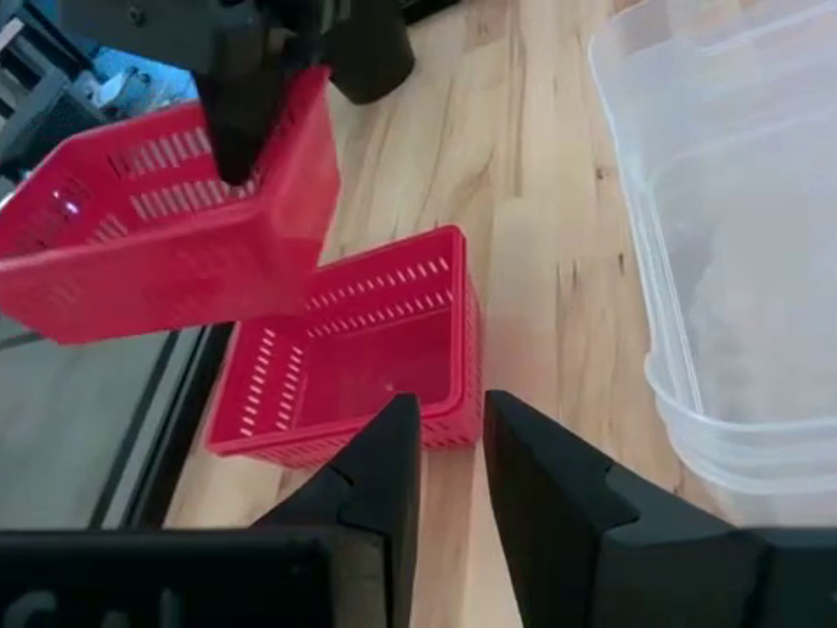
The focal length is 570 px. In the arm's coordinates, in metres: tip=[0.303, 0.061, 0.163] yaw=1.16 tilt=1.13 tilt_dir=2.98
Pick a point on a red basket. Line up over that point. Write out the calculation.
Red basket: pixel (126, 246)
Where the gripper would land: (625, 620)
Gap right in the image ≈ -0.105 m
Gap up in the image ≈ 0.086 m
Image right, in the arm's axes = (cos(yaw), sin(yaw)) = (cos(1.16), sin(1.16)) = (0.399, 0.917)
Image up, in the arm's axes = (-sin(yaw), cos(yaw)) = (-0.917, 0.399)
Move = gap right × image right + gap up × image up = -0.105 × (0.399, 0.917) + 0.086 × (-0.917, 0.399) = (-0.121, -0.062) m
New position = tip + move = (0.303, 0.061) + (-0.121, -0.062) = (0.182, -0.001) m
Distance to move = √((-0.121)² + (-0.062)²) = 0.136 m
Lined up to begin with (within 0.02 m)? 0.136 ≥ 0.02, so no
